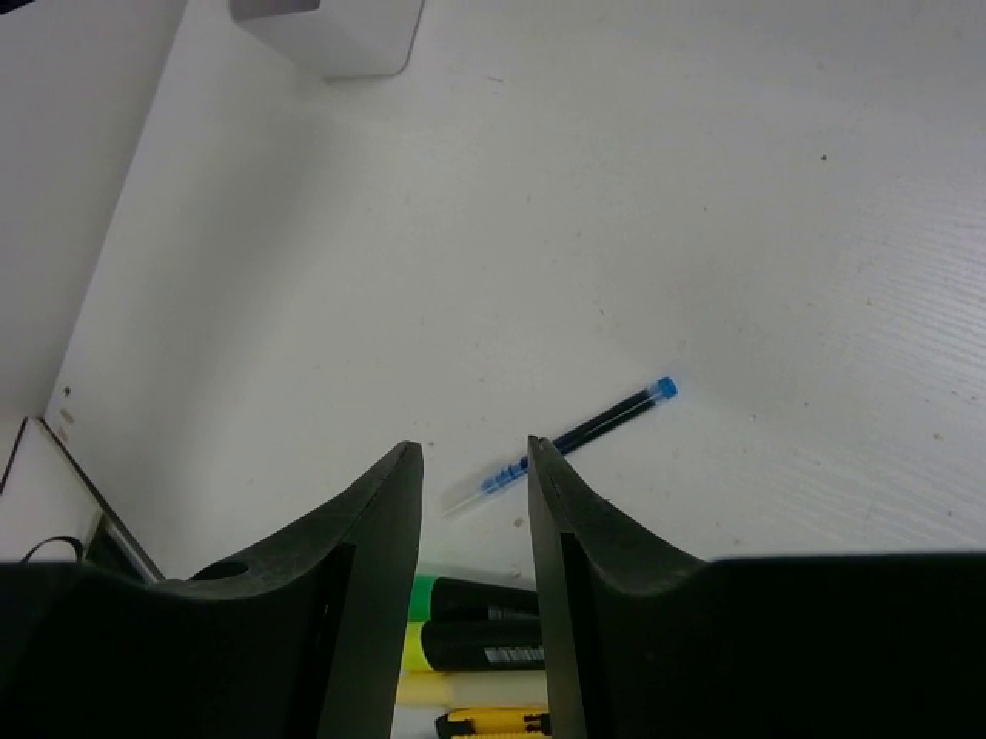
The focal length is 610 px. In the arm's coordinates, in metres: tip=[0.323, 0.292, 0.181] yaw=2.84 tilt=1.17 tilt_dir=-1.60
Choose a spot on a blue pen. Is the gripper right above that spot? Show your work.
Blue pen: pixel (481, 488)
Going straight down, the gripper lands at: (666, 476)
Error right in the image: about -0.101 m
Error up in the image: about -0.003 m
Image right, in the arm's axes = (cos(yaw), sin(yaw)) = (cos(2.84), sin(2.84)) = (-0.955, 0.297)
Image up, in the arm's axes = (-sin(yaw), cos(yaw)) = (-0.297, -0.955)
Move = error right * image right + error up * image up = -0.101 * (-0.955, 0.297) + (-0.003) * (-0.297, -0.955) = (0.097, -0.027) m
Target = tip + move = (0.323, 0.292) + (0.097, -0.027) = (0.420, 0.265) m
Distance to move = sqrt(0.097^2 + (-0.027)^2) = 0.101 m
Lined up (within 0.02 m)? 0.101 >= 0.02, so no
